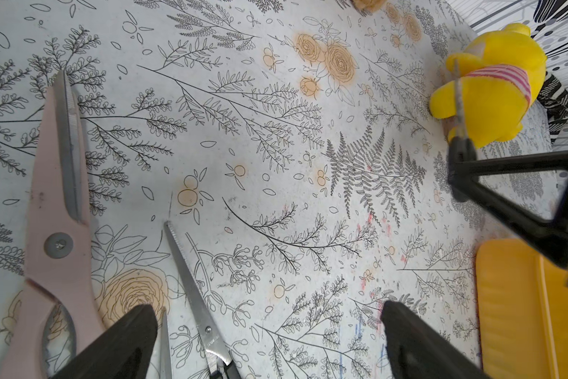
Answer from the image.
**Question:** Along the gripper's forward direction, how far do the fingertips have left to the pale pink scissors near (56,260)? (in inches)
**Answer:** 1.1 in from the fingertips.

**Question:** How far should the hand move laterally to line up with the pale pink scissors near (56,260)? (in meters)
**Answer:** From here, 0.102 m to the left.

